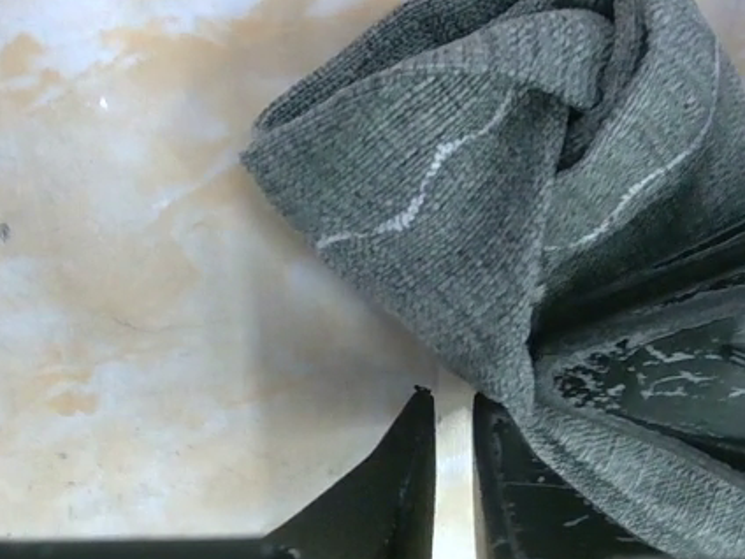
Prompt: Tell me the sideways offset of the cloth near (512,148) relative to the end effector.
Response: right 0.9cm

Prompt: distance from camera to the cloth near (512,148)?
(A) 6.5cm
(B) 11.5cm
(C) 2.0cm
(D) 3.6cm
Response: (B) 11.5cm

